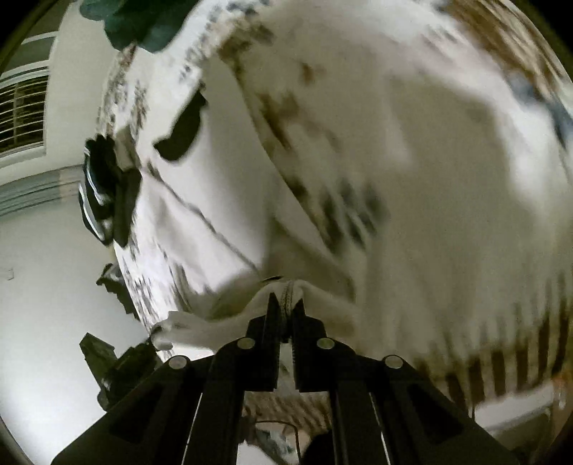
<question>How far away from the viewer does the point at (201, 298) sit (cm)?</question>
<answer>29.5</answer>
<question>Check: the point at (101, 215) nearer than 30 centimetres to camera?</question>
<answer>no</answer>
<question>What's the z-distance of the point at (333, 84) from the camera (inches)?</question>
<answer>5.2</answer>
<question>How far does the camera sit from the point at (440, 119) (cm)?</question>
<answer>10.3</answer>
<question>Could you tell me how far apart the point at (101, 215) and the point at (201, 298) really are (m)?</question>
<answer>0.396</answer>
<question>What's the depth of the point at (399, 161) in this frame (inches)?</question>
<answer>5.1</answer>
